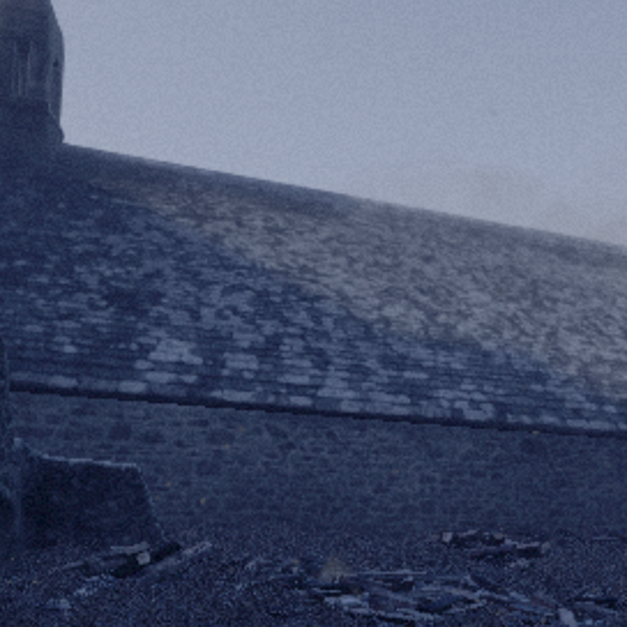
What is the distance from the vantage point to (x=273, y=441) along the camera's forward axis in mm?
14930

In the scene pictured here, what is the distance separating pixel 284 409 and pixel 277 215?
7.45m

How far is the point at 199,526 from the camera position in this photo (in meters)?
13.4

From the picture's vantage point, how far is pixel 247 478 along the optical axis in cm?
1477

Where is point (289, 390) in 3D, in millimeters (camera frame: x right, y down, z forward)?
(-427, 1599, 15222)

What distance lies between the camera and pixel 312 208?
853 inches

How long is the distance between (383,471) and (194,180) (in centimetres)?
1019

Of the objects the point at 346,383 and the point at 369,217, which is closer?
the point at 346,383

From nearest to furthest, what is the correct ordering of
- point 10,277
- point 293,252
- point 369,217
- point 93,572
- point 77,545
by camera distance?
point 93,572
point 77,545
point 10,277
point 293,252
point 369,217

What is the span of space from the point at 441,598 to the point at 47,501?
20.3ft

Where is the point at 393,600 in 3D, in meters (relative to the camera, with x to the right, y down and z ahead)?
(1.04, 3.90, 9.58)

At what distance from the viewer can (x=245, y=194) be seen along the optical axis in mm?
21536

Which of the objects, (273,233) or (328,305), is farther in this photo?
(273,233)

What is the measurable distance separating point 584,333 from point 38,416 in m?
12.8

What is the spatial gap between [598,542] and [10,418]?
10604 mm

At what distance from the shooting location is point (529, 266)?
21.5 m

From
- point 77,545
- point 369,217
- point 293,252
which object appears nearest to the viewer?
point 77,545

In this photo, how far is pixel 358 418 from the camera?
1517 cm

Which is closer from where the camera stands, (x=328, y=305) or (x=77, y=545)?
(x=77, y=545)

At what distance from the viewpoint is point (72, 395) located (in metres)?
14.6

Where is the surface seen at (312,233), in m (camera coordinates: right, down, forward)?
(0.12, -1.95, 20.44)

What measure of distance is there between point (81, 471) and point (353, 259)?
9704mm

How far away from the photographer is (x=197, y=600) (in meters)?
8.53
